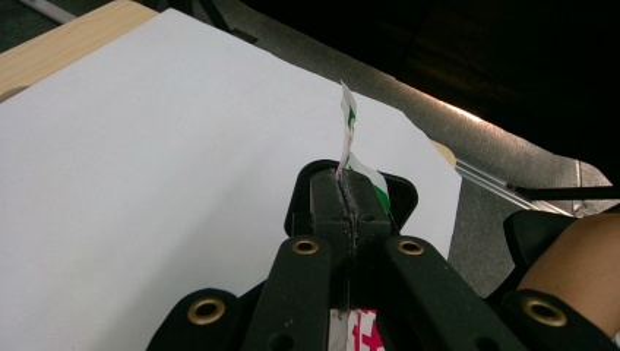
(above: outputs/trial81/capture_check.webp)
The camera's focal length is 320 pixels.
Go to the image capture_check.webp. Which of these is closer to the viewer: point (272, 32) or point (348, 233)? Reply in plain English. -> Point (348, 233) is closer to the camera.
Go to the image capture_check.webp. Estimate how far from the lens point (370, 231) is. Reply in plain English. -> About 0.08 metres from the camera.
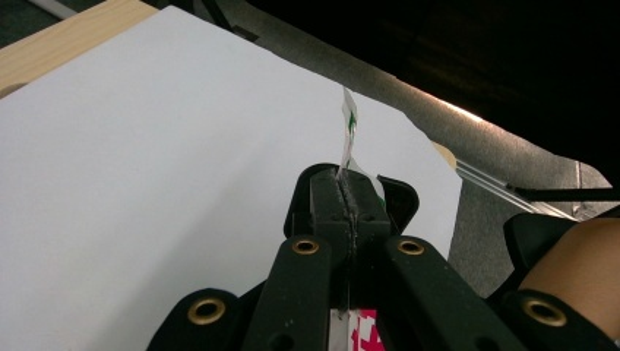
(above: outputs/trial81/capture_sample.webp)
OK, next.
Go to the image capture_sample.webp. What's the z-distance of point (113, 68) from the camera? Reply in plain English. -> It's 0.40 metres away.
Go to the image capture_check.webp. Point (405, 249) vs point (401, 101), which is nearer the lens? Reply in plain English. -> Point (405, 249) is nearer the lens.
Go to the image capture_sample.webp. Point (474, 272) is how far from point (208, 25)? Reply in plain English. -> The distance is about 1.08 metres.
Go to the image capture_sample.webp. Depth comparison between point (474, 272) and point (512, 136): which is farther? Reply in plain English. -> I think point (512, 136).
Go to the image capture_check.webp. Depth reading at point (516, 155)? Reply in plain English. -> 1.43 metres.
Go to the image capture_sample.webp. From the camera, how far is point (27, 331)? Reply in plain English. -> 0.24 metres, roughly.
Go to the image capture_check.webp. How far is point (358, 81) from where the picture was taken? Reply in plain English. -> Approximately 1.49 metres.
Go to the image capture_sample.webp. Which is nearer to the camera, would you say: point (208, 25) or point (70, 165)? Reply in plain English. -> Closer: point (70, 165)
